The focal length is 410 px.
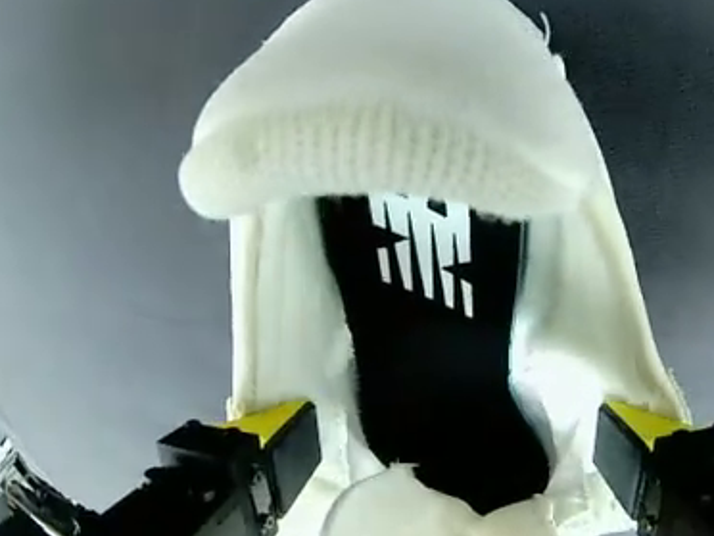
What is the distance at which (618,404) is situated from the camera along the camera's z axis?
0.082m

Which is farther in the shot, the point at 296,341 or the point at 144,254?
the point at 144,254

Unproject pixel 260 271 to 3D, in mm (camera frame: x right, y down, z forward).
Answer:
(-23, 1, 92)

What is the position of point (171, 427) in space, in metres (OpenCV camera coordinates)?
(-0.143, 0.114, 0.260)

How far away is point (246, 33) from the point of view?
0.449ft

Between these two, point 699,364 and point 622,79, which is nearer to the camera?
point 622,79

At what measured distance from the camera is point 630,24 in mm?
102

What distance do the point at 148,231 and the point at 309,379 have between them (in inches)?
4.98

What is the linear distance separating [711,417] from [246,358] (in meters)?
0.265

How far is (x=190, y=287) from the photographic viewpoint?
0.639 feet

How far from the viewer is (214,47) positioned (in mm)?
141

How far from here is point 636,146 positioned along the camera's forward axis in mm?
121

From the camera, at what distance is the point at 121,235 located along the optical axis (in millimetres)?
192

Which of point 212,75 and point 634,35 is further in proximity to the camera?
point 212,75

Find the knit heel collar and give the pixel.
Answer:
[373,143]

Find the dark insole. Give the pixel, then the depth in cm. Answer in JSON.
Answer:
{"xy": [428, 268], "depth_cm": 12.3}

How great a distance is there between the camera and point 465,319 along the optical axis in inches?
5.03

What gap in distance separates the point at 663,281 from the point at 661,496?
0.124 meters

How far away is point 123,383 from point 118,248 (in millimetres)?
113
